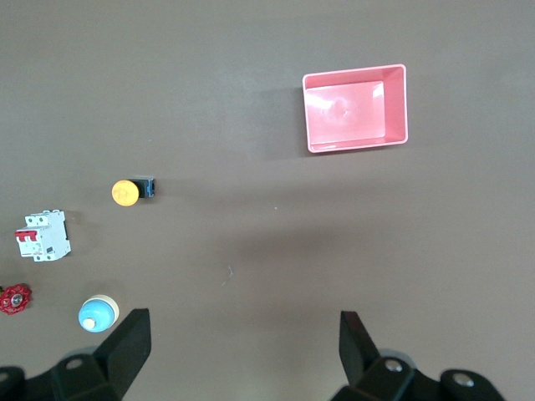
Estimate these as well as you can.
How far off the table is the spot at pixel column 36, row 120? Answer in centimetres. Its height is 0.0 cm.
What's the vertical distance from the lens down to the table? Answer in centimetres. It's 54.1 cm up.
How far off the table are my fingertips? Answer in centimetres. I'd estimate 39.1 cm.
